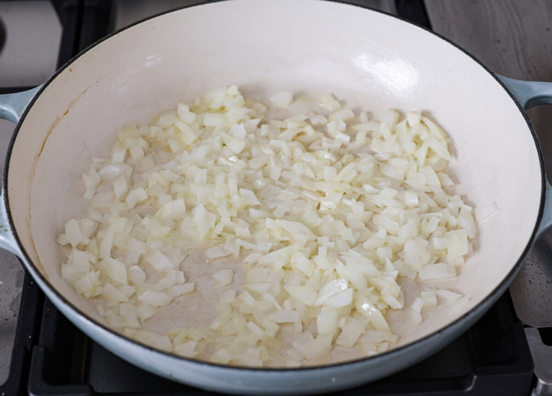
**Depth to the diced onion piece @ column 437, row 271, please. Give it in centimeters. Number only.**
45.2

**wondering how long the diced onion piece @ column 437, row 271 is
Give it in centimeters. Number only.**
1.9

